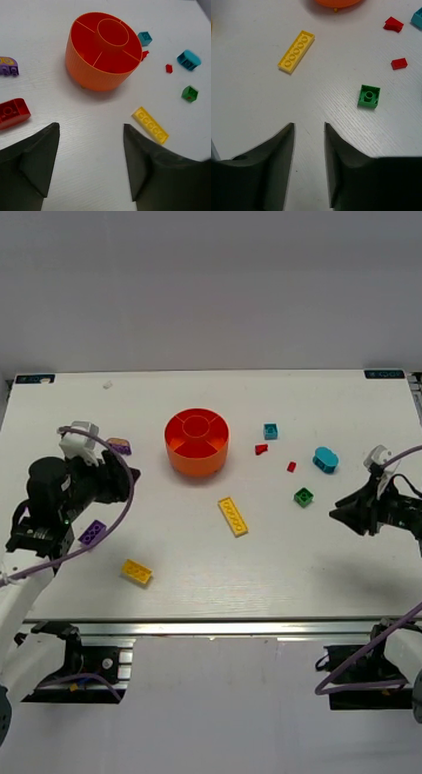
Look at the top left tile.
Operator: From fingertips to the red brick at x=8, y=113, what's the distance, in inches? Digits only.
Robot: 7.6
